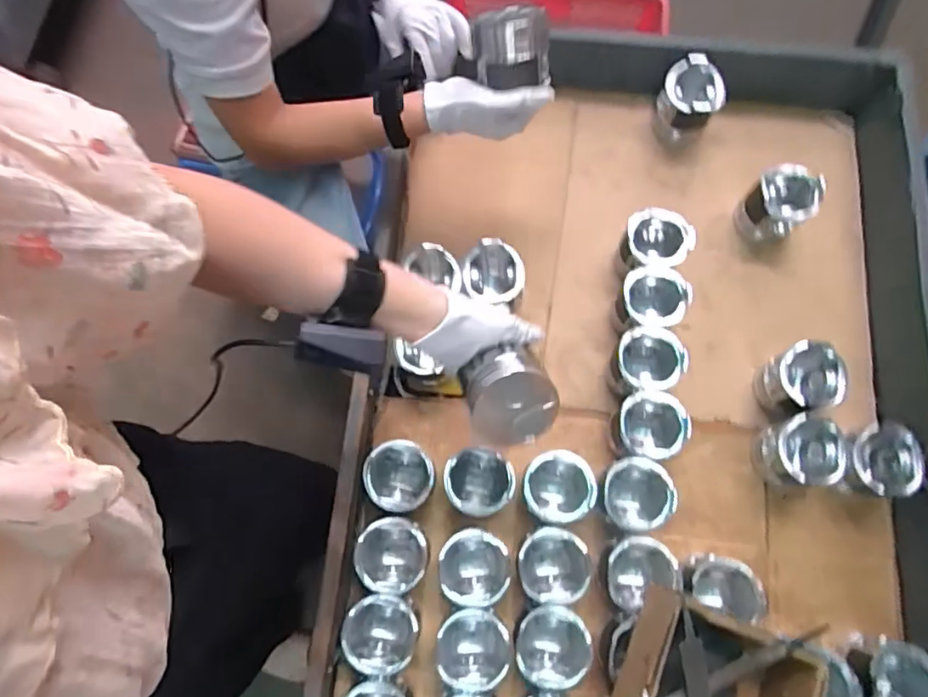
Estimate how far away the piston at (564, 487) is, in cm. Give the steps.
Opposite edges: (559, 449), (559, 525)
True span ≈ 9.4 cm
Apparent span = 525 - 449 = 76 px
Focal length ≈ 560 px
Distance = focal length · true span / apparent span = 560 · 9.4 / 76 = 69.3 cm
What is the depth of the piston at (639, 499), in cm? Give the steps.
Opposite edges: (639, 456), (639, 533)
True span ≈ 9.7 cm
Apparent span = 533 - 456 = 77 px
Distance = focal length · true span / apparent span = 560 · 9.7 / 77 = 70.5 cm
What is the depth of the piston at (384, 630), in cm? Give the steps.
Opposite edges: (379, 594), (379, 677)
True span ≈ 9.8 cm
Apparent span = 677 - 594 = 83 px
Distance = focal length · true span / apparent span = 560 · 9.8 / 83 = 66.1 cm
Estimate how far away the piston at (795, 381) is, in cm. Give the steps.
Opposite edges: (755, 377), (847, 376)
True span ≈ 12.0 cm
Apparent span = √((847 - 755)² + (377 - 376)²) = 92 px
Distance = focal length · true span / apparent span = 560 · 12.0 / 92 = 73.0 cm
